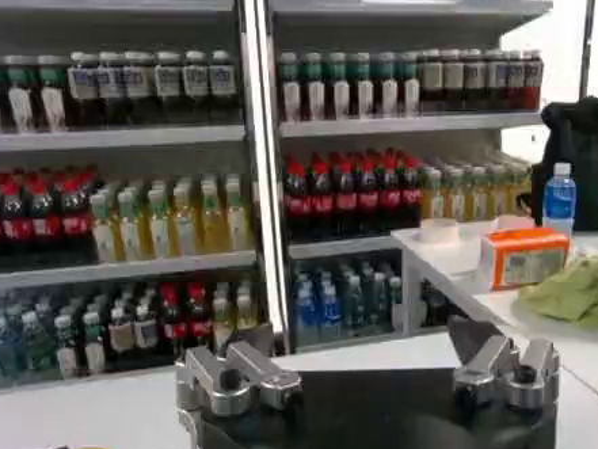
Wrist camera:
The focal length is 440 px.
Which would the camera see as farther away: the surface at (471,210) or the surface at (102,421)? surface at (471,210)
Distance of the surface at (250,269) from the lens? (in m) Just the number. 1.51
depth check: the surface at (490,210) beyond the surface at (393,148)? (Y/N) N.
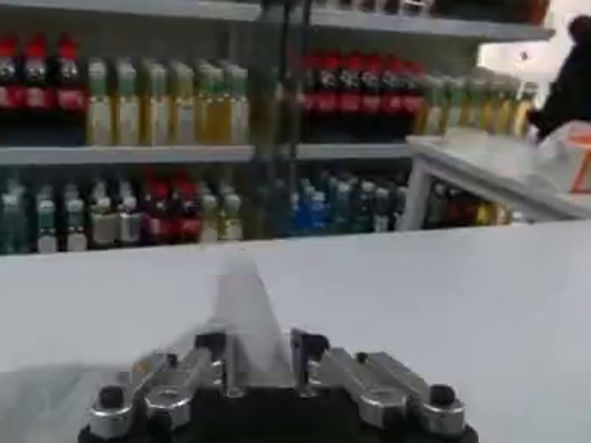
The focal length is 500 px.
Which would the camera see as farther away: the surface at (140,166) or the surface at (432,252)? surface at (140,166)
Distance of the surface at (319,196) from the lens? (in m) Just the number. 1.51
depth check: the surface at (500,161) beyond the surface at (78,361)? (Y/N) Y.
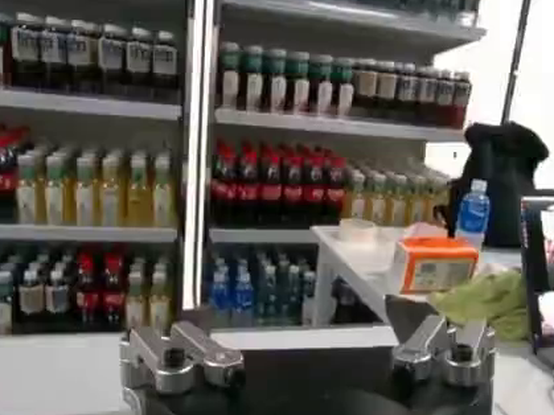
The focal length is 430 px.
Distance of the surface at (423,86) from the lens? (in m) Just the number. 1.44
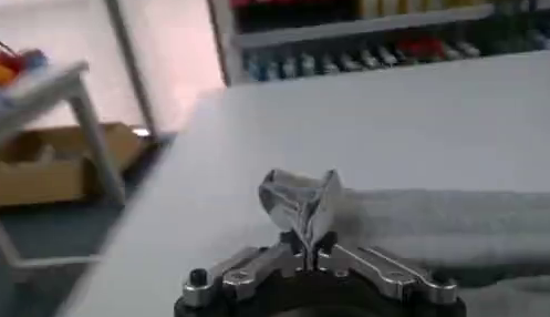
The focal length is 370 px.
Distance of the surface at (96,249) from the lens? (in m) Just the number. 1.43
